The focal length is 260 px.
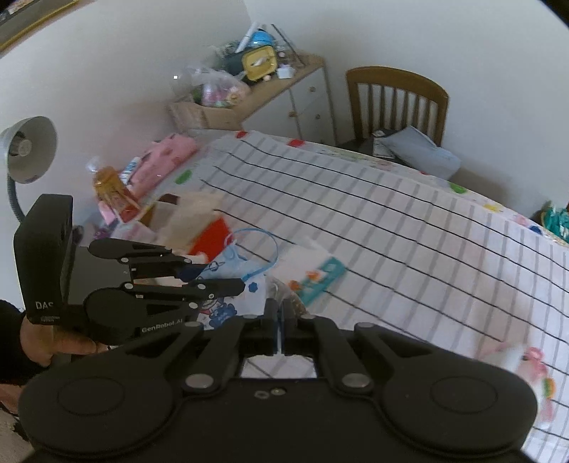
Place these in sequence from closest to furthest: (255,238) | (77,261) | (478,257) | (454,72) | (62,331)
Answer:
(62,331) → (77,261) → (478,257) → (255,238) → (454,72)

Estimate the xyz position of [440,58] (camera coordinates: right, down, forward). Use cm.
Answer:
(61.1, -69.4, 67.4)

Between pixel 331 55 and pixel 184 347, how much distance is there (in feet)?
4.095

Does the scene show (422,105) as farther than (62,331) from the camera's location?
Yes

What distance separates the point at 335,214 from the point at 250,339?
0.384 meters

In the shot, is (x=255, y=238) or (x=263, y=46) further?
(x=263, y=46)

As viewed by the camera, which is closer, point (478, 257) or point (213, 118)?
point (478, 257)

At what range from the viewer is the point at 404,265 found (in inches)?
14.17

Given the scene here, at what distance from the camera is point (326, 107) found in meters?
1.103

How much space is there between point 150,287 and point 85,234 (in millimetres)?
619

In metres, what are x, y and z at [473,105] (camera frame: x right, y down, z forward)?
(0.770, -0.542, 0.727)

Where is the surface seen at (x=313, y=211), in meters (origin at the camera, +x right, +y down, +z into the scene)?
(0.061, -0.055, 0.466)

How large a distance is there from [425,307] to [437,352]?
0.978 feet

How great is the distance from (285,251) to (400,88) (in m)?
0.841

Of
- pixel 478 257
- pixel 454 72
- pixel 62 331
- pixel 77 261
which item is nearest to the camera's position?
pixel 62 331

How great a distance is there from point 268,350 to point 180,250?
1.119 feet

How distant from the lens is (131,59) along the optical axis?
64.3 cm

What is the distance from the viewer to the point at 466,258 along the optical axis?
0.334 m

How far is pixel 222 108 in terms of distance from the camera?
2.360 feet

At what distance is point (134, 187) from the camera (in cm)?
66.7

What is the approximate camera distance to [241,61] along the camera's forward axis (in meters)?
0.837

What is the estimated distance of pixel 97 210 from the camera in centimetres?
68.5

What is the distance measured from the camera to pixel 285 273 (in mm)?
377
